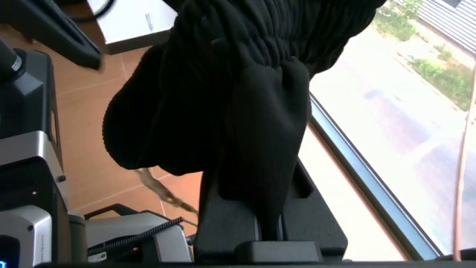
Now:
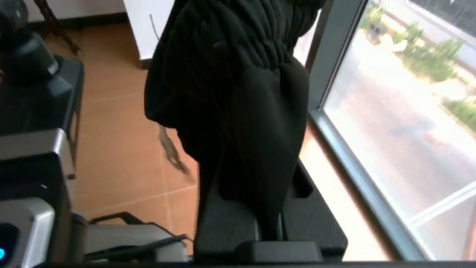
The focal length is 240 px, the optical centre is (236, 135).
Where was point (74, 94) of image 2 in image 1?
[46, 90]
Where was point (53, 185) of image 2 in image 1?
[45, 190]
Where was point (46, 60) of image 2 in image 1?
[8, 57]
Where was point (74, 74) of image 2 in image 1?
[41, 68]
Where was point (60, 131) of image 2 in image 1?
[41, 133]
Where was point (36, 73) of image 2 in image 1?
[1, 72]
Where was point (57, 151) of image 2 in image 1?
[42, 155]
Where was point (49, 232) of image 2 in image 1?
[50, 237]
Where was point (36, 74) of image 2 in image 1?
[2, 73]
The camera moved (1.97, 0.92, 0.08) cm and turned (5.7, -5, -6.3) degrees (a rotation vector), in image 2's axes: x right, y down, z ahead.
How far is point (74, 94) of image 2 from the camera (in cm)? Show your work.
In image 1: (46, 90)
Lens distortion: small
Without the rotation = (46, 90) rotated by (-5.7, 5, 6.3) degrees = (85, 98)
Disparity in x = 85 - 74 = 11 px
Pixels from centre = 85 - 236 = -151 px
Depth = (focal length * move right - pixels from centre * move ahead) / disparity = (240 * 1.97 - (-151) * 0.08) / 11 = (472.8 - (-12.08)) / 11 = 484.88 / 11 = 44.1 cm
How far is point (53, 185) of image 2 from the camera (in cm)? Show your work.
In image 1: (45, 190)
Lens distortion: too large to triangulate
Depth: about 36.1 cm
